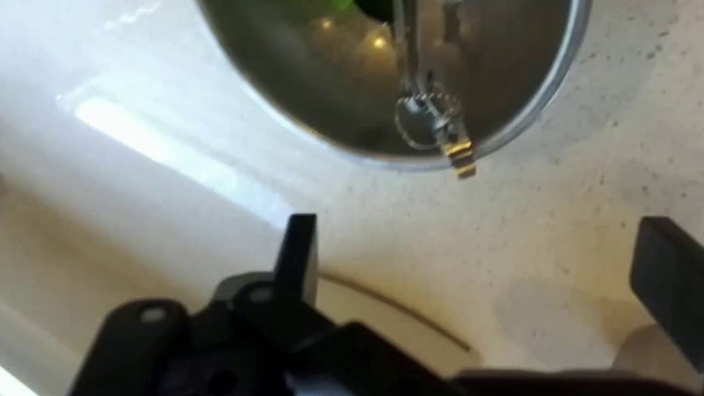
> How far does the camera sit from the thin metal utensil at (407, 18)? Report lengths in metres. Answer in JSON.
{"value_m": 0.27}
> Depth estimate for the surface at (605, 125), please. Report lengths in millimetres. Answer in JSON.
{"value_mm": 308}
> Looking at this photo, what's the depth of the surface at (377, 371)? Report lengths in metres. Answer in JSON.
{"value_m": 0.09}
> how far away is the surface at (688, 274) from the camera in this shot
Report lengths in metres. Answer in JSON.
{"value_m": 0.13}
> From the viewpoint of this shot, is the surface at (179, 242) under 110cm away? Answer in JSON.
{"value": true}
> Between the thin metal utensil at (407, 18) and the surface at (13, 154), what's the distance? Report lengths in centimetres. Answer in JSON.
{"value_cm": 63}
